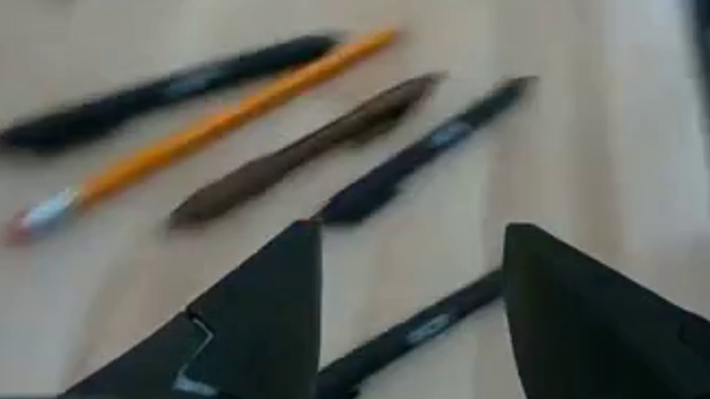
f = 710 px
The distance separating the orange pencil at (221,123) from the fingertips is 0.159m.
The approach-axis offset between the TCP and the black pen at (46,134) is 0.114m.
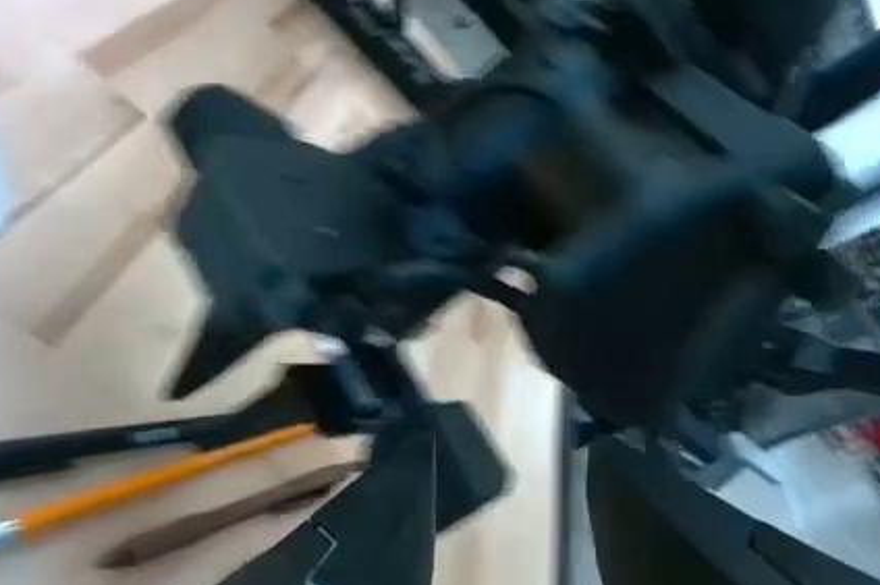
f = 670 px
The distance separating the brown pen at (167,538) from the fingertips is 0.199m.
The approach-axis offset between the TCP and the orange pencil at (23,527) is 0.094m.
